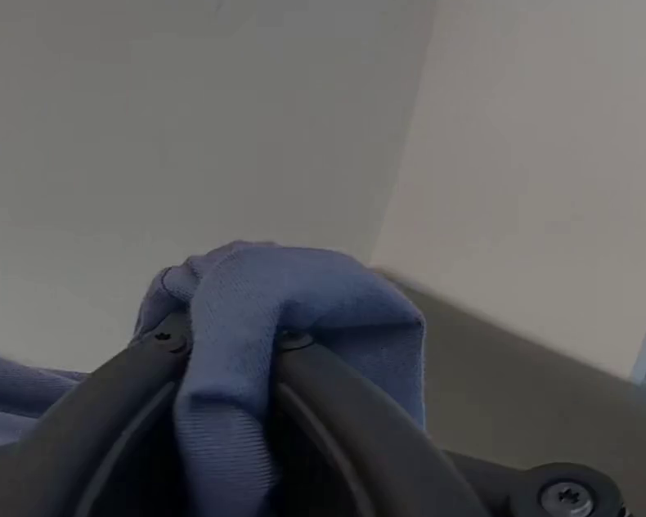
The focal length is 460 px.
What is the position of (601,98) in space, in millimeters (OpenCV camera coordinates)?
(603, -284, 846)

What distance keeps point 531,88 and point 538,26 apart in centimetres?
16.5

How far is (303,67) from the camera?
1.166 m

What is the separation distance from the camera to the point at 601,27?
33.14 inches

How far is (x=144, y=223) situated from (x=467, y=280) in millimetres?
791

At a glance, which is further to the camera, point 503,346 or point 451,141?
point 451,141

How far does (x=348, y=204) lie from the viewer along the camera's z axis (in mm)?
1344

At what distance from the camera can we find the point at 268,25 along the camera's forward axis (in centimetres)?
108.7

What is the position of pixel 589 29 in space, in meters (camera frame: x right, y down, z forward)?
(0.632, -0.457, 0.870)

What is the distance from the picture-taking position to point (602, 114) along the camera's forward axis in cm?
84.6

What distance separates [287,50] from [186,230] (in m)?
0.542

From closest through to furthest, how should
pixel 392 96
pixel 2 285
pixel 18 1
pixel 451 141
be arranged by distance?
pixel 18 1 → pixel 2 285 → pixel 451 141 → pixel 392 96

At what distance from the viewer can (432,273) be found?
47.68 inches

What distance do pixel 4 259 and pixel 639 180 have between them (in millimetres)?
1375

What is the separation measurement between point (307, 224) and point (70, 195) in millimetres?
633

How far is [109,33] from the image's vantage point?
0.905m

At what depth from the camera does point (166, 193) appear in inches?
42.73

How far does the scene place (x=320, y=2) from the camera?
1.137 metres

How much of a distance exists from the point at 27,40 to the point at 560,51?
125.7 centimetres

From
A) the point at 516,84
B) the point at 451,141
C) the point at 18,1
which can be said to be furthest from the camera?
the point at 451,141

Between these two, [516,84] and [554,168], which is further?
[516,84]

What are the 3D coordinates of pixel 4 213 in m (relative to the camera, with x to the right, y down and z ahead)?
(-0.735, -0.065, 0.912)
